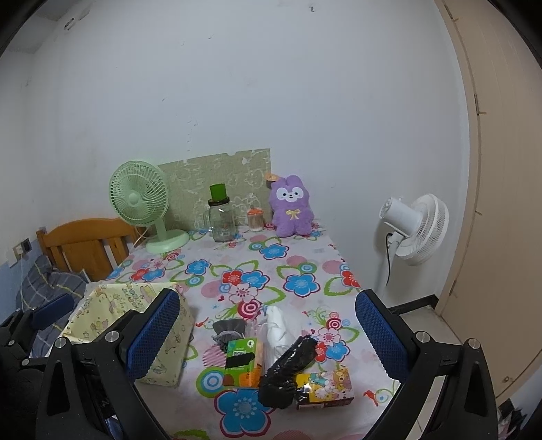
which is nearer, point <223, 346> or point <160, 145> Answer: Point <223, 346>
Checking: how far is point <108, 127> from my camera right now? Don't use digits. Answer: Six hundred fifty-four millimetres
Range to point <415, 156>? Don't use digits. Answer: Seven hundred sixty-three millimetres
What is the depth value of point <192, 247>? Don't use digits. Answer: Six hundred eighty-two millimetres
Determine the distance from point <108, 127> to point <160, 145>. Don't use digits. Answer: Three hundred one millimetres
